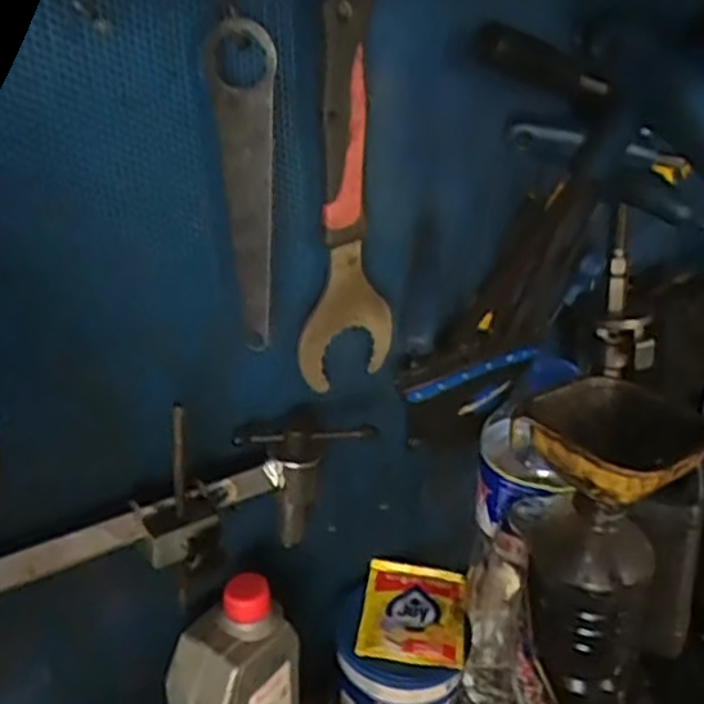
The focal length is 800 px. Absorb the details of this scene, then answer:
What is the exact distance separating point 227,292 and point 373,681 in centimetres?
30.7

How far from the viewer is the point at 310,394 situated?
21.21 inches

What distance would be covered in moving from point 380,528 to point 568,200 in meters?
0.304

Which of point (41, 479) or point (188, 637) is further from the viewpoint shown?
point (188, 637)

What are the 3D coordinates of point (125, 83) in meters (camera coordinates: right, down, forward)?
(-0.127, -0.150, 0.444)

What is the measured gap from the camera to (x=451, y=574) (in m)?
0.666

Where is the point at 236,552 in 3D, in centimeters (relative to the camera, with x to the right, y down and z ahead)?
(-8.2, 14.3, 56.9)

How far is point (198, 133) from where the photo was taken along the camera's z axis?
0.444 m

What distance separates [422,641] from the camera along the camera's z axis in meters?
0.597

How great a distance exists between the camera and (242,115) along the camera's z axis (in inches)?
16.85

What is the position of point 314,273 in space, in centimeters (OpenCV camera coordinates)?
(-2.4, -5.0, 51.1)

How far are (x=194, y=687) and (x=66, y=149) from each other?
0.344 m

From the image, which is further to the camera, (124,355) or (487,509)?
(487,509)

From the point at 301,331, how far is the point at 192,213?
0.353 ft

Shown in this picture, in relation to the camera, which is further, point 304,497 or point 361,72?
point 304,497

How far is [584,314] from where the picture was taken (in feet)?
2.159

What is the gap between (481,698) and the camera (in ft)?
2.145

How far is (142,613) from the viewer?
542 mm

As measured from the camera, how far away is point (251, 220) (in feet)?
1.497

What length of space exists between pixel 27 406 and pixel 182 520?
0.376ft

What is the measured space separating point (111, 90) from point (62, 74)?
1.18 inches
